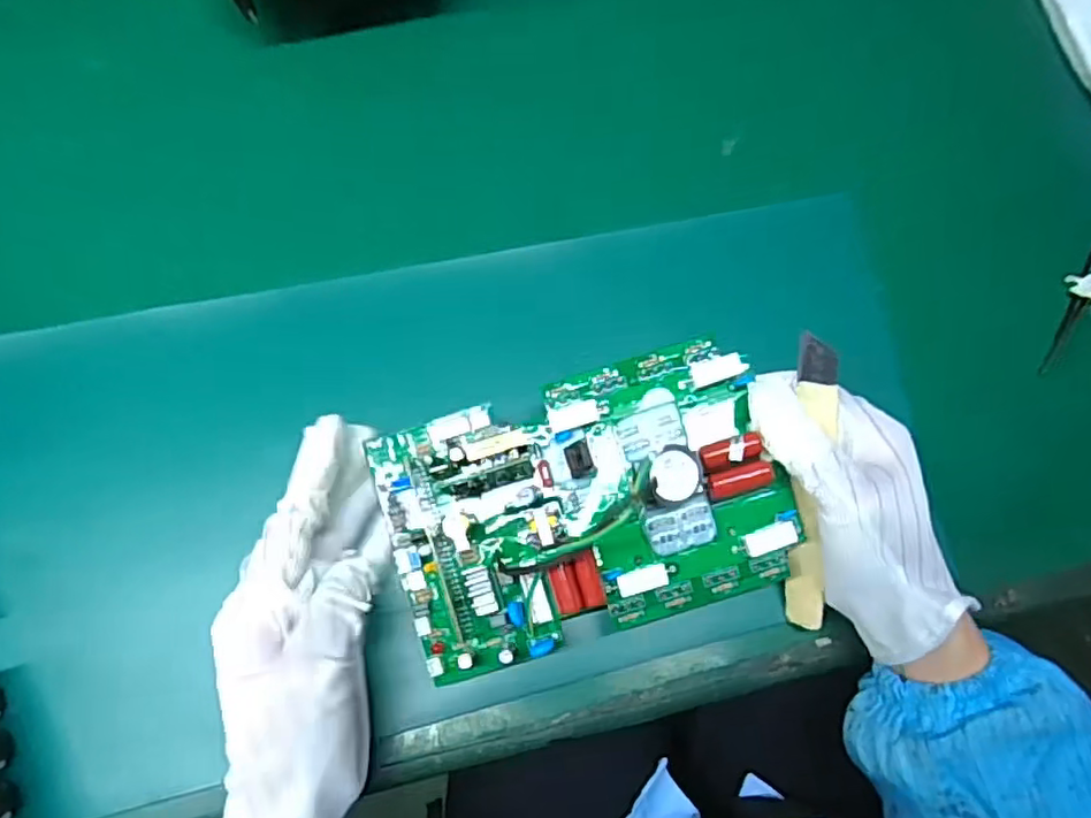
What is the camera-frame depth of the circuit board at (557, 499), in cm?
31.6
